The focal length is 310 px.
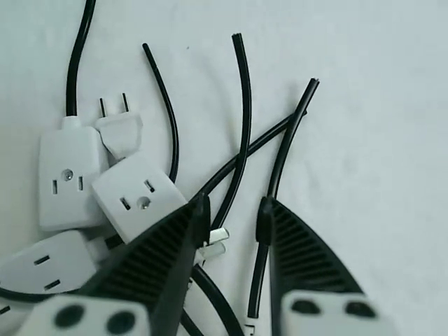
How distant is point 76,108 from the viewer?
0.582 feet

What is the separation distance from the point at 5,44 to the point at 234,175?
16.0cm

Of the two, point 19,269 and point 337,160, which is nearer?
point 19,269

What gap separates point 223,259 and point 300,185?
2.33 inches

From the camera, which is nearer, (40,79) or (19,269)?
(19,269)

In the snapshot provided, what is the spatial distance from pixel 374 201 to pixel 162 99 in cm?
13.5

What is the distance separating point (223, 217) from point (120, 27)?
5.21 inches

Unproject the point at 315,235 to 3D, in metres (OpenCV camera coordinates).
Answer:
(0.029, 0.023, 0.109)

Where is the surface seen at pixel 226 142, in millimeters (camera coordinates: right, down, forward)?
(-2, -15, 183)

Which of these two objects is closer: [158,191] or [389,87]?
[158,191]

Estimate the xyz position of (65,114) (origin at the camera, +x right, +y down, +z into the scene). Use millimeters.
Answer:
(-95, -31, 181)

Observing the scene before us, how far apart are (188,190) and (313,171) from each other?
0.237 feet

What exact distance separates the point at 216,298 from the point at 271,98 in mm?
117

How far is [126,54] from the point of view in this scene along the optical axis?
19.2 cm

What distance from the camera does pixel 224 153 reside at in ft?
0.594

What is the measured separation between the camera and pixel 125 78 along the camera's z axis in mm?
188

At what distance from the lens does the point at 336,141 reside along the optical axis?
0.609 ft

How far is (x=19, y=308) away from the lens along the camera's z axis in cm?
13.7

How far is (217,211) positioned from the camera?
173 mm

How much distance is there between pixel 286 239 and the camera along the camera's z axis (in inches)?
4.24

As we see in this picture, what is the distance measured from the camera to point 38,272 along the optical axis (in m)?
0.143
